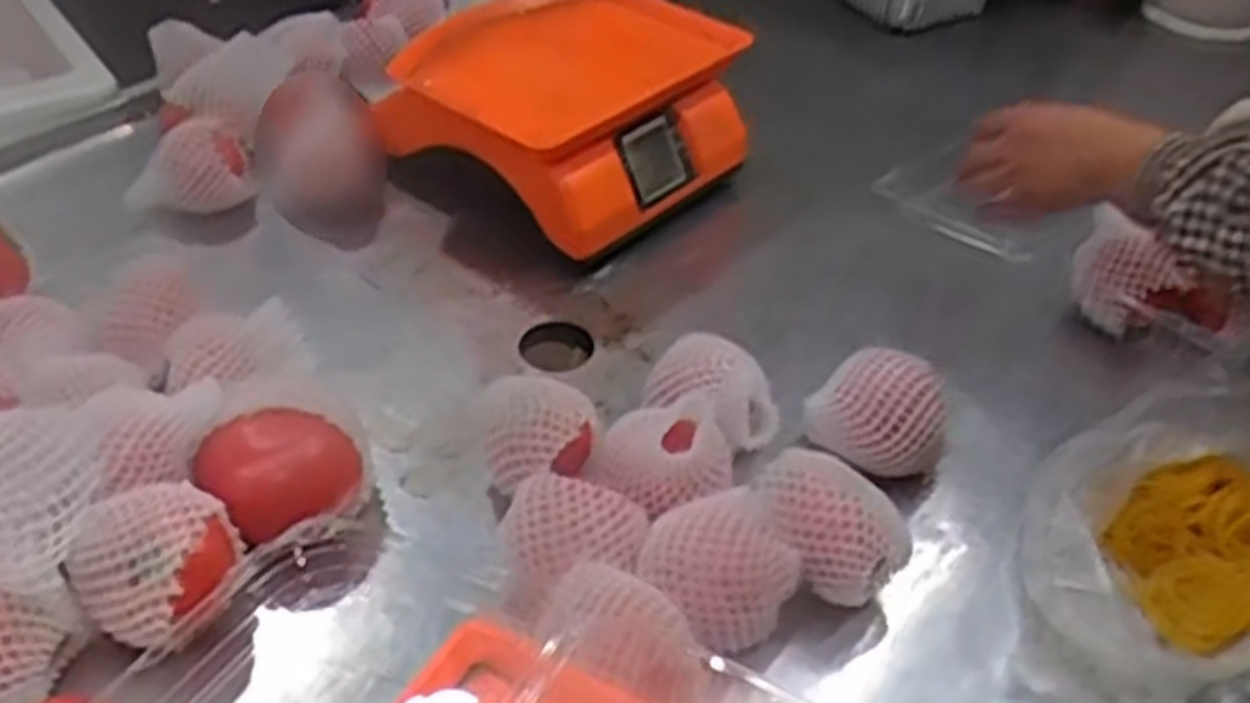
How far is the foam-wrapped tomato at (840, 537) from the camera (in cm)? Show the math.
Opposite edges: (784, 450), (874, 596)
True span ≈ 10.4 cm
Apparent span = √((874 − 784)² + (596 − 450)²) = 172 px
Focal length ≈ 1130 px
Distance from the camera = focal length × true span ÷ apparent span = 1130 × 10.4 ÷ 172 = 68.3 cm
